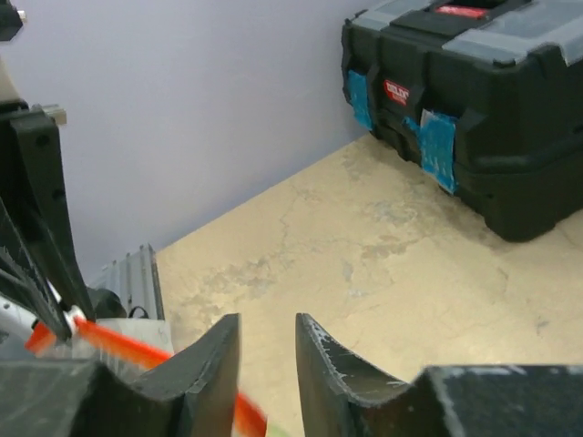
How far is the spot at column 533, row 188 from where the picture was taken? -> approximately 38.9 cm
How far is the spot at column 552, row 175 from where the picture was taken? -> approximately 38.3 cm
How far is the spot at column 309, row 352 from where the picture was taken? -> approximately 10.1 cm
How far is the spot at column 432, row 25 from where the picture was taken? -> approximately 48.7 cm
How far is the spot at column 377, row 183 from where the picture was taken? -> approximately 64.2 cm
